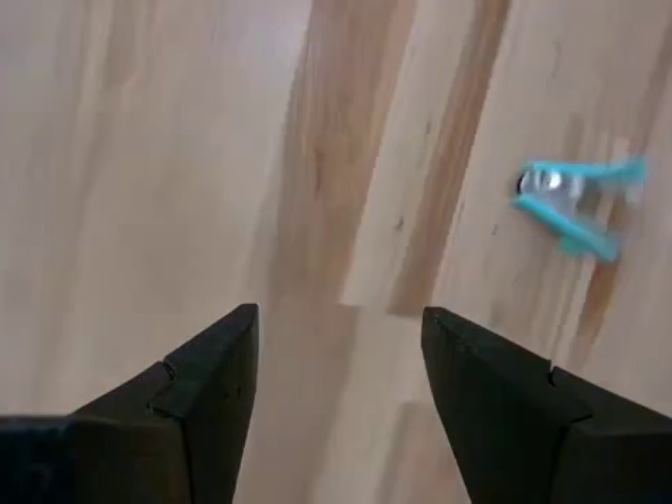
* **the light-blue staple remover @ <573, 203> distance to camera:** 9.1 in
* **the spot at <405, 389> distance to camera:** 8.6 in
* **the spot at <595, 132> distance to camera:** 9.4 in
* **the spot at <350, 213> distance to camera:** 7.9 in
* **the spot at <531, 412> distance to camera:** 2.6 in
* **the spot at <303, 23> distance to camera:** 7.2 in
